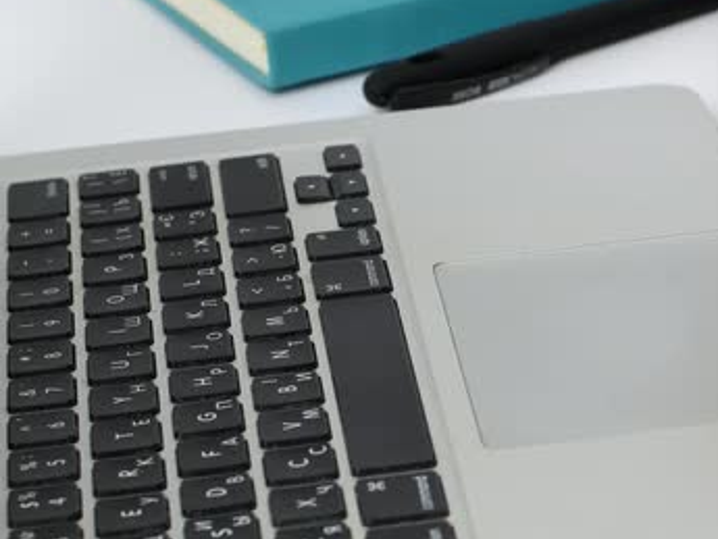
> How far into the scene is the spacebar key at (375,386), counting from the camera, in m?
0.666 m
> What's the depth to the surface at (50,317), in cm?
68.9 cm
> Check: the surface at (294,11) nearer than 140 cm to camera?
Yes
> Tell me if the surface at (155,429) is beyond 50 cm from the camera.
Yes
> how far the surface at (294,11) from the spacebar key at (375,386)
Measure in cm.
19.6 cm
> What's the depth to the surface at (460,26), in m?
0.847 m
